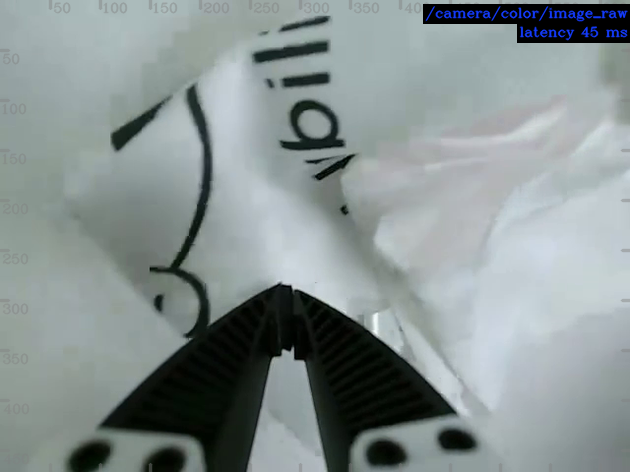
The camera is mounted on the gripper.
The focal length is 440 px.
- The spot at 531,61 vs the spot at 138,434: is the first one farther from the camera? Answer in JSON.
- {"estimate": true}
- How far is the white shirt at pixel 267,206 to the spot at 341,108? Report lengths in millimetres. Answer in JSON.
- {"estimate_mm": 40}
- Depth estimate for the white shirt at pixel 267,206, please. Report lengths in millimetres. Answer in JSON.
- {"estimate_mm": 148}
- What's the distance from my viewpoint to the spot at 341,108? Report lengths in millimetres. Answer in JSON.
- {"estimate_mm": 139}
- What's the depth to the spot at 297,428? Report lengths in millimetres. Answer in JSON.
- {"estimate_mm": 206}
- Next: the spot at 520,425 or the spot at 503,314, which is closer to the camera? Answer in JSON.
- {"estimate": "spot at 503,314"}
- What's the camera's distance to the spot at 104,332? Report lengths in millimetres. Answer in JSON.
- {"estimate_mm": 179}
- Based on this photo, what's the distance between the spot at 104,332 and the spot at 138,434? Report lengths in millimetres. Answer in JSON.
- {"estimate_mm": 116}
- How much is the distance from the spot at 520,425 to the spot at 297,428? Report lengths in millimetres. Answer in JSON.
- {"estimate_mm": 102}
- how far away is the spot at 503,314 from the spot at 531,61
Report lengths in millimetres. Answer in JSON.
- {"estimate_mm": 91}
